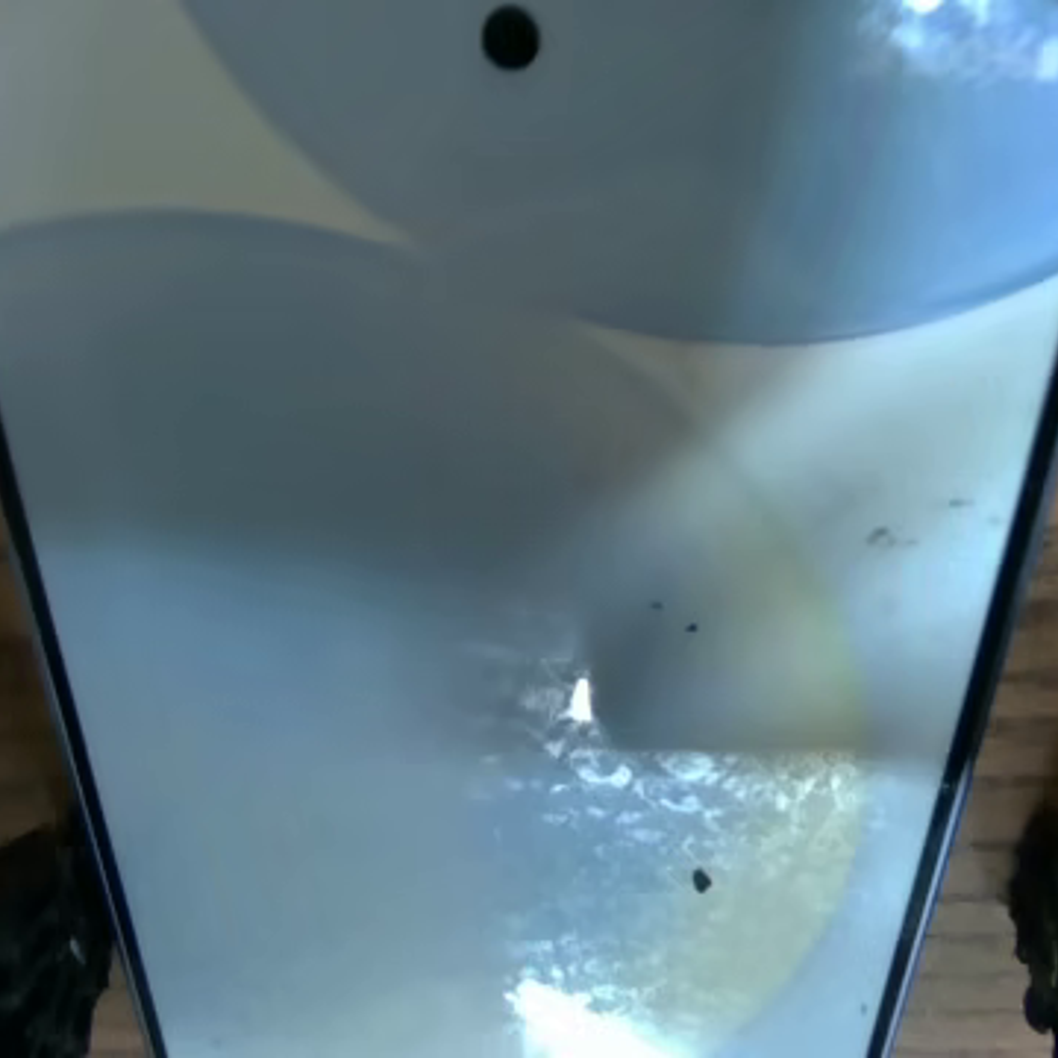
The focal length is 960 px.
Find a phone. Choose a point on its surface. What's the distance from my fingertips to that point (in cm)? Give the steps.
Where the fingertips would meet: pixel (565, 868), depth ≈ 9.5 cm
Phone: pixel (524, 324), depth ≈ 6.1 cm
Forward = object depth − fingertip depth = 6.1 − 9.5 = -3.4 cm
Right of the fingertips ≈ -0.2 cm
Down from the fingertips ≈ -4.7 cm
Total distance = √(forward² + right² + down²) = √((-3.4)² + (-0.2)² + (-4.7)²) = 5.8 cm
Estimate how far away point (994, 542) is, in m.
0.068
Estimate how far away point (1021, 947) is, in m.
0.099
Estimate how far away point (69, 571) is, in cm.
7.1
